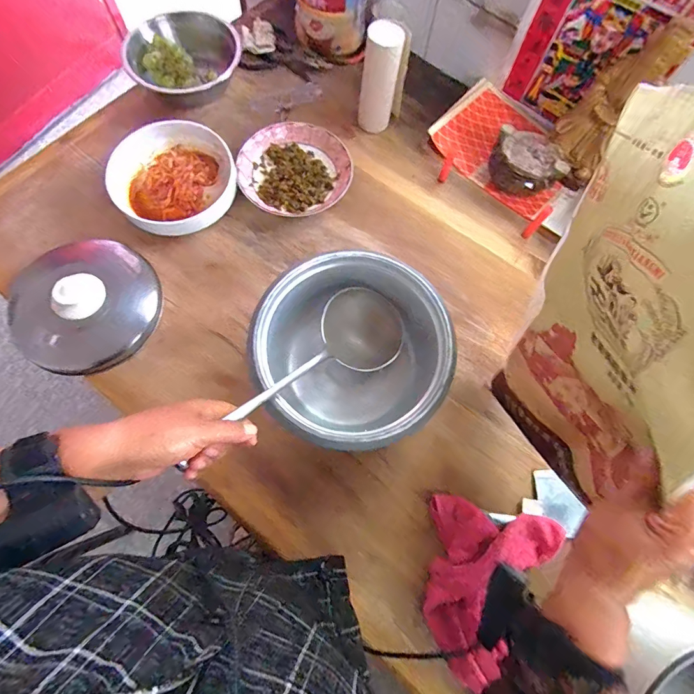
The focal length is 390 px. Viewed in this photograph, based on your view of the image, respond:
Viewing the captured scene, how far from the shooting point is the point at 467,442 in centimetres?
56.0

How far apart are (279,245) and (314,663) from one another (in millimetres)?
554

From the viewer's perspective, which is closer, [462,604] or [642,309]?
[642,309]

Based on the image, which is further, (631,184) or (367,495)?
(367,495)

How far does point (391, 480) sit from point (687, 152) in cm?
45.8

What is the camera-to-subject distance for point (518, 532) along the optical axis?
1.686 feet

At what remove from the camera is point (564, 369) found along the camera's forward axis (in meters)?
0.46

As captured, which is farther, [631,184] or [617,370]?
[617,370]

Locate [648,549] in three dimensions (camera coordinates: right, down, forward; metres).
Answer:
(0.235, 0.158, 0.302)

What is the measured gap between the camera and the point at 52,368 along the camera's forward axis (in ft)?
1.88

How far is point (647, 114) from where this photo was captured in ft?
0.97

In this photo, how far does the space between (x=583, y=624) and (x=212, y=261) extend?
2.074ft

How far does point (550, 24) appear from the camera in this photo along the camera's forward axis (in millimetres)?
620

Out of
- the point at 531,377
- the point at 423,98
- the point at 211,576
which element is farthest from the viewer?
the point at 423,98

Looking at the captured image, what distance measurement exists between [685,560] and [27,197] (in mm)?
1014

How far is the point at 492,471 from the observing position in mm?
555

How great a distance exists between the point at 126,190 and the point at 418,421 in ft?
1.99

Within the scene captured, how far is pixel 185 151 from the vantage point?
66.9 centimetres

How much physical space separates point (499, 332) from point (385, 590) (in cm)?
41.4

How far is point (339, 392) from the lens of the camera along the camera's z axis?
0.59 m

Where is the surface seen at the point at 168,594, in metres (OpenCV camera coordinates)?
(-0.132, 0.183, 0.287)

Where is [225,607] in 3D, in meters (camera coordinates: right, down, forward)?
(-0.095, 0.204, 0.304)

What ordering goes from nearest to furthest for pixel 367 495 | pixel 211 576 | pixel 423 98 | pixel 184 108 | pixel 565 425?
pixel 211 576, pixel 565 425, pixel 367 495, pixel 184 108, pixel 423 98
